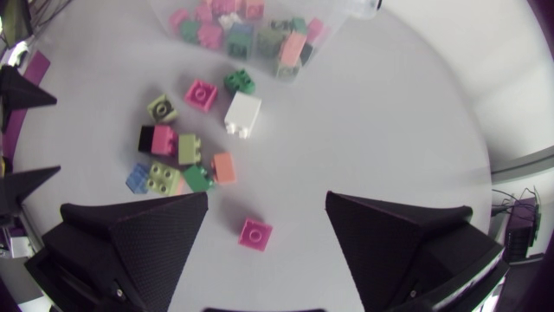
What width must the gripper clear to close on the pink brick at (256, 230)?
Looks like 3.1 cm.

